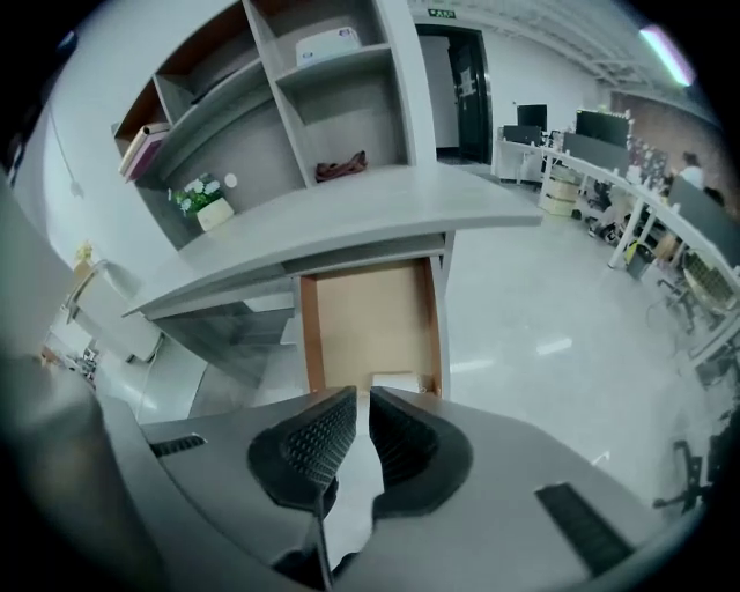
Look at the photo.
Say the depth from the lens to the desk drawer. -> About 0.256 metres
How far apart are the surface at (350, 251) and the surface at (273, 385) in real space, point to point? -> About 0.940 metres
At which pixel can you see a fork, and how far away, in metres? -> I don't see a fork.
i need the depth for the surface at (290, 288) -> About 0.235 metres
